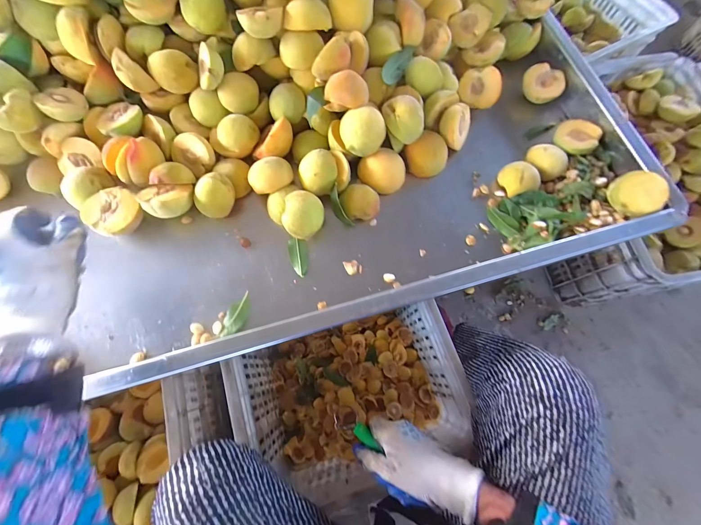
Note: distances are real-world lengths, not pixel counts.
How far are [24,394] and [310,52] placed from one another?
0.455 meters

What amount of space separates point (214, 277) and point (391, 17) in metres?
0.460

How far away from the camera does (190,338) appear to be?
37.7cm

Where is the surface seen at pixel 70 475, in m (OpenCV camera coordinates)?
(-0.199, 0.152, 0.218)

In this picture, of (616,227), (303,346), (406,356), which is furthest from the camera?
(303,346)

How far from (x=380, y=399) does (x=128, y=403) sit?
0.489 metres

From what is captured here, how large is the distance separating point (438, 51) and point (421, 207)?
0.242 meters

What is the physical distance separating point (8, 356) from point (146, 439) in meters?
0.445

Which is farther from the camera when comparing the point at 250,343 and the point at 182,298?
the point at 182,298

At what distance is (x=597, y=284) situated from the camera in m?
0.705

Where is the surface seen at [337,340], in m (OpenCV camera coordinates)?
(-0.030, 0.177, 0.698)

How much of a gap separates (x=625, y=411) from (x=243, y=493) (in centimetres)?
93.8

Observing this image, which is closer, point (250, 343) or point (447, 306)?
point (250, 343)

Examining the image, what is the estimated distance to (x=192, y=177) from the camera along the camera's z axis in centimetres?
41.5

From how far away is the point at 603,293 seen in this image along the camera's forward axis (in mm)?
708

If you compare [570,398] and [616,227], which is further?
[616,227]

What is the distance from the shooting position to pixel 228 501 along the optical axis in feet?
1.018

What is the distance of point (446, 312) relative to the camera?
2.579 ft

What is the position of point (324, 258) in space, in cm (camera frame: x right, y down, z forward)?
(-3.5, -0.5, 41.1)

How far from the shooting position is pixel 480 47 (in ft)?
1.588

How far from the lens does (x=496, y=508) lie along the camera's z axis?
299mm

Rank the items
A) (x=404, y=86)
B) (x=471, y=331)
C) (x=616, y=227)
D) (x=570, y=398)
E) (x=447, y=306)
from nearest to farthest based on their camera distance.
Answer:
(x=570, y=398) < (x=616, y=227) < (x=404, y=86) < (x=471, y=331) < (x=447, y=306)

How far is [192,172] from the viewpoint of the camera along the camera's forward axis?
0.436 meters
